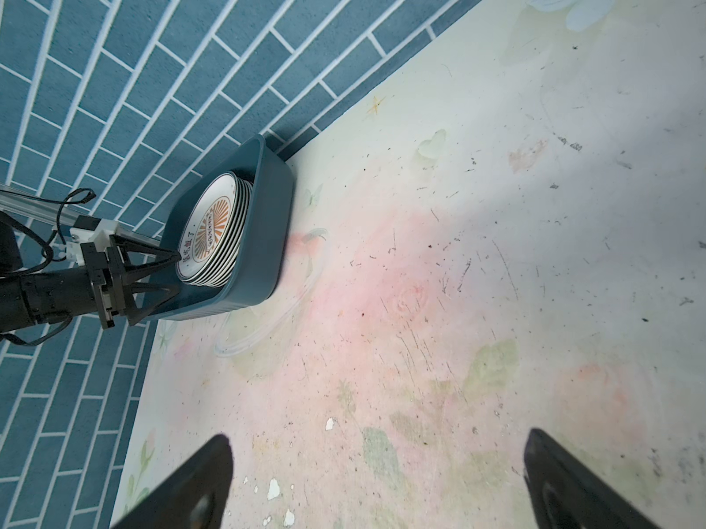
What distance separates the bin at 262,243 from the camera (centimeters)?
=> 41.1 cm.
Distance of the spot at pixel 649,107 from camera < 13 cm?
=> No.
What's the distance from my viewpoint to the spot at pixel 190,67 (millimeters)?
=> 440 mm.
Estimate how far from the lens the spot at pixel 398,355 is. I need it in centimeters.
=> 26.7 cm.
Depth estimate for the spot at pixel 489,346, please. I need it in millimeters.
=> 218 mm.
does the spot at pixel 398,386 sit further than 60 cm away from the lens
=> No.
